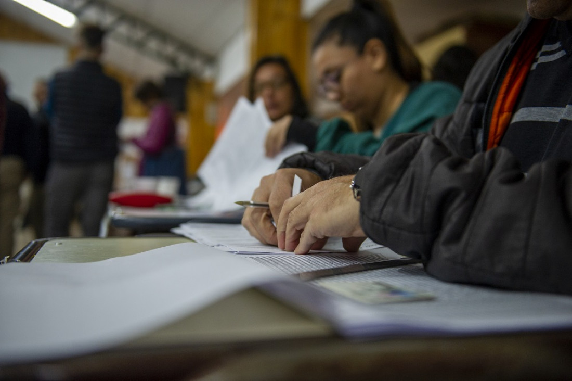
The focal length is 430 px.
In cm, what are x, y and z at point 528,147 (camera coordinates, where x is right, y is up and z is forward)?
(30, 5, 54)

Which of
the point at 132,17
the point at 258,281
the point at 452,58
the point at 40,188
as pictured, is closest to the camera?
the point at 258,281

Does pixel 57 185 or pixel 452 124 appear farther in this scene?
pixel 57 185

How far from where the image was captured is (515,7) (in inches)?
120

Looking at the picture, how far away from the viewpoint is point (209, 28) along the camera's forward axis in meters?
6.71

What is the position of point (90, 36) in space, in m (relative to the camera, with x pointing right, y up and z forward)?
(-0.94, 0.74, 2.10)

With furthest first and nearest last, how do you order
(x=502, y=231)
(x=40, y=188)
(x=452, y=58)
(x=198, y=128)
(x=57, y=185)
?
(x=198, y=128)
(x=40, y=188)
(x=57, y=185)
(x=452, y=58)
(x=502, y=231)

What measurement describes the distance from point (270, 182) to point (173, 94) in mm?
7317

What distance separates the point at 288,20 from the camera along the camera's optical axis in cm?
318

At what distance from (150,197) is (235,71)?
5.93 metres

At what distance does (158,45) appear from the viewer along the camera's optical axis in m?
7.86

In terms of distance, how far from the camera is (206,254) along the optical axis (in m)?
0.31

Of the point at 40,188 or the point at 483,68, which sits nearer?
the point at 483,68

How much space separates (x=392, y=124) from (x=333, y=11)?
90.0 inches

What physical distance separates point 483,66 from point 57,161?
199 centimetres

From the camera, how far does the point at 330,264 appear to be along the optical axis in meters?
0.40

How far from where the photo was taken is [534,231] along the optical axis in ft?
0.96

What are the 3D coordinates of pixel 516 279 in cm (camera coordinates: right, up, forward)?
(16, -6, 30)

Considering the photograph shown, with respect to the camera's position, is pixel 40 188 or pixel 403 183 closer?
pixel 403 183

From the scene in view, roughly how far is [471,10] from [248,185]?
119 inches

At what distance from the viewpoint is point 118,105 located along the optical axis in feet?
7.34

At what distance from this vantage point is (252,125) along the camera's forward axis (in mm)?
1020

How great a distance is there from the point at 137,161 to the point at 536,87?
4.12 meters
